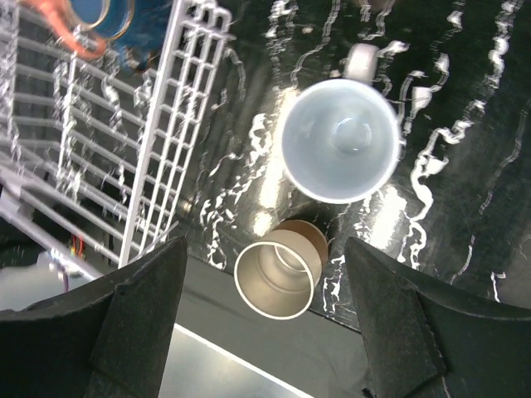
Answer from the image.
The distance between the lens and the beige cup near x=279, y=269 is 0.359 metres.
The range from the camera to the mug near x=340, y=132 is 0.295 metres.
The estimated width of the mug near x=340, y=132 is 0.081 metres.
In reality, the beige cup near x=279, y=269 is 0.074 metres wide.
